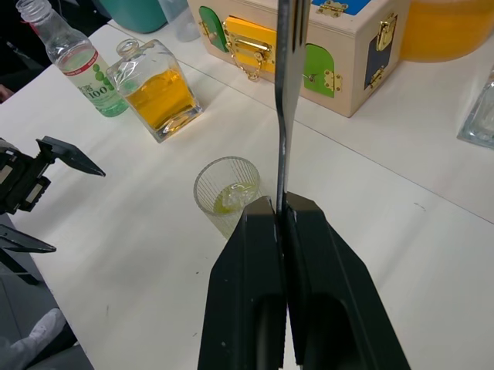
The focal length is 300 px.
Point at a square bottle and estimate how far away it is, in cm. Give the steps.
Pixel: (157, 89)
Edges: (128, 102), (178, 65)
Apparent size = sqrt((178 - 128)^2 + (102 - 65)^2) = 62 px
True size ≈ 8.6 cm
Depth = focal length * true size / apparent size = 300 * 8.6 / 62 = 41.6 cm
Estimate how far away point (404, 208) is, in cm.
33.6
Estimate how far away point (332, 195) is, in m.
0.365
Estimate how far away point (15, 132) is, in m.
0.561
